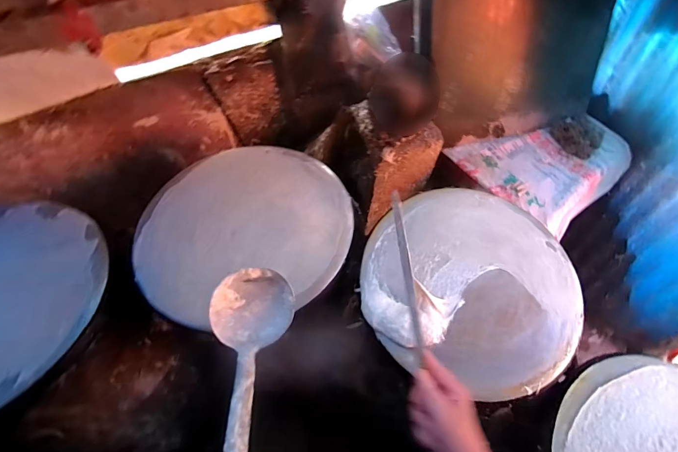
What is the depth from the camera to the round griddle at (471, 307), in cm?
61.7
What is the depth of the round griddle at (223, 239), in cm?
65.4
